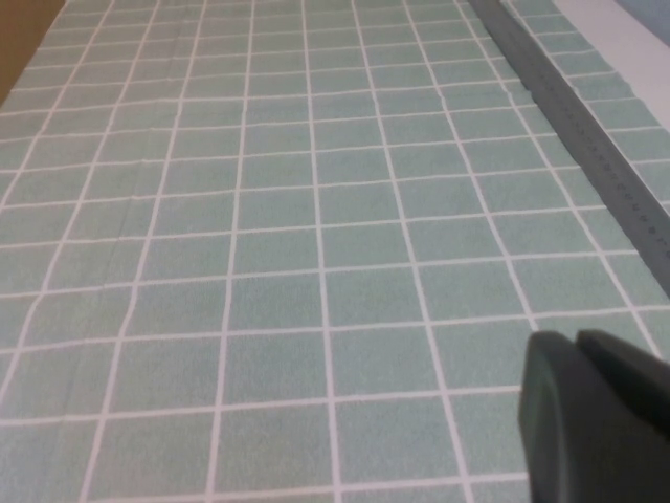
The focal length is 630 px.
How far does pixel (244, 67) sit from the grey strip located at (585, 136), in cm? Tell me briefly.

Between the grey strip located at (585, 136) and pixel (244, 67), the distance is 27.1 cm.

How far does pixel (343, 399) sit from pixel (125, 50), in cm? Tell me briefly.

Between pixel (125, 50) and pixel (343, 399), the distance is 42.0 cm.

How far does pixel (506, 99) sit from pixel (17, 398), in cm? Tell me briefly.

Between pixel (17, 398) and pixel (506, 99), the distance is 36.8 cm.

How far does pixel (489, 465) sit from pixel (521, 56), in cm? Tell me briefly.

Between pixel (521, 56) and pixel (489, 465), the distance is 37.6 cm.

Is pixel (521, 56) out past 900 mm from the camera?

no

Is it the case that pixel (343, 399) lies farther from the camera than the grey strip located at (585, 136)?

no

